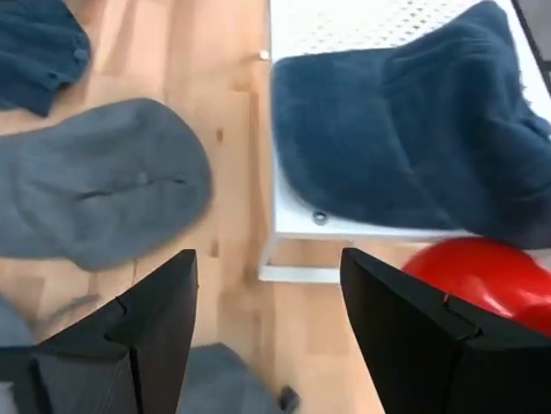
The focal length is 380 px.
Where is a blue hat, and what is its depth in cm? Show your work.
Position in the image: (417, 149)
Edges: (298, 193), (546, 121)
Size in pixels = sqrt((546 - 298)**2 + (193 - 121)**2) = 258 px
Real size ~ 14.9 cm
Distance from the camera = focal length * real size / size in pixels = 380 * 14.9 / 258 = 21.9 cm
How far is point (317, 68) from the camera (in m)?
0.256
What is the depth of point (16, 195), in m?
0.370
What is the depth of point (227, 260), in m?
0.396
